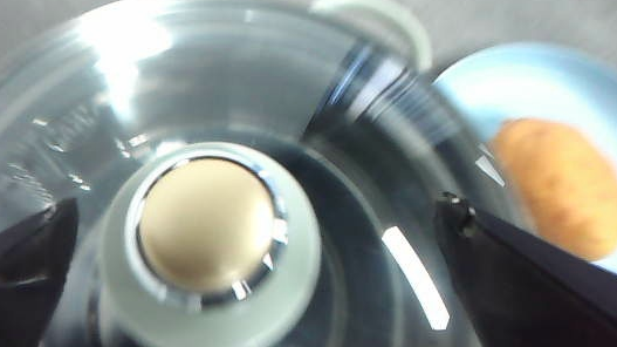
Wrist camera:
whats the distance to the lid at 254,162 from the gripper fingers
3.5 cm.
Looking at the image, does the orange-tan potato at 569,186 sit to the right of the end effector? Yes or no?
Yes.
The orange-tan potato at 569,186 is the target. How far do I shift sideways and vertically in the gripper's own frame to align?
17.8 cm right / 8.0 cm down.
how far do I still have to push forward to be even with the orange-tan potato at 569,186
15.6 cm.
